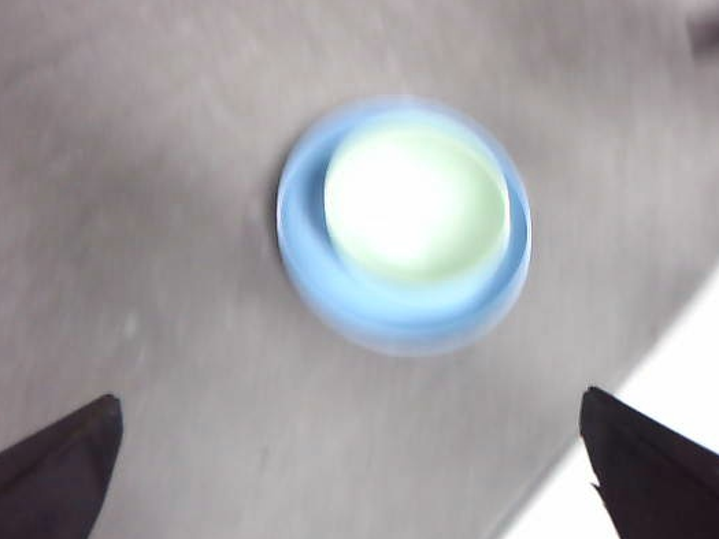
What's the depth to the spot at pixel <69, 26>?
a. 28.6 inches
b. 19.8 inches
b.
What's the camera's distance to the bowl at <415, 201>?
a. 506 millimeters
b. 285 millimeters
a.
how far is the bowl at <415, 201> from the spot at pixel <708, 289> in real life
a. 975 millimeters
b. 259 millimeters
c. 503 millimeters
b.
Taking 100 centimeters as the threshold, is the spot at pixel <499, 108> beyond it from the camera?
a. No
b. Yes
a.
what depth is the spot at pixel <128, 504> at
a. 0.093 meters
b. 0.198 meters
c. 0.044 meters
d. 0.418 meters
d.
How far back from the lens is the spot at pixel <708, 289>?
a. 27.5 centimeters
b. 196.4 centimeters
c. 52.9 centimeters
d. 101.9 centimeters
c.
